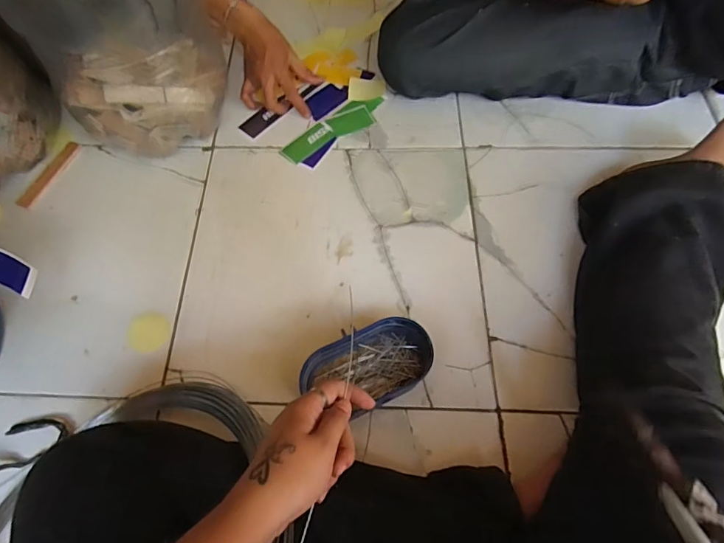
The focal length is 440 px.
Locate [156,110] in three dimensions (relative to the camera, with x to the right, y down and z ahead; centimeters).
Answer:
(-28.4, -22.2, 58.3)

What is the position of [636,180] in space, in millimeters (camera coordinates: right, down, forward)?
(356, -119, 601)

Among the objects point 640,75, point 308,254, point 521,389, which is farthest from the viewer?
point 640,75

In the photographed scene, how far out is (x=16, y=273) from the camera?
45.0 cm

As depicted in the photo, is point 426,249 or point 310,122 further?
point 310,122

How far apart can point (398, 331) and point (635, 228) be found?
31.7 cm

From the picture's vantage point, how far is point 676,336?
448 millimetres

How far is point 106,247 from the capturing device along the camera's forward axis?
60.3 centimetres

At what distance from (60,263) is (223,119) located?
339 mm

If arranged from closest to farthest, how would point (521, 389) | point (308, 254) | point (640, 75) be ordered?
point (521, 389)
point (308, 254)
point (640, 75)

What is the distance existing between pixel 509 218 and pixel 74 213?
0.639 meters

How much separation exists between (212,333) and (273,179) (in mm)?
257

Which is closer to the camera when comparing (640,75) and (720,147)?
(720,147)

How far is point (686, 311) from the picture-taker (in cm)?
47.0

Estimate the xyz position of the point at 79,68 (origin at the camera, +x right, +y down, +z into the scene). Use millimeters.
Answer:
(-384, -276, 565)

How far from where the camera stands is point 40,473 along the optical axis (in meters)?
0.355

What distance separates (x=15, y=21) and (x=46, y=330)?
0.374 metres

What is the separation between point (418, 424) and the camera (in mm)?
513

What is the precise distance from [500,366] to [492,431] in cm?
7.7

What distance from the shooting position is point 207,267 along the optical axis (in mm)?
596

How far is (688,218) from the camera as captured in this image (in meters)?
0.553

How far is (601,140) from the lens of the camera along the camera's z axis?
0.720 m
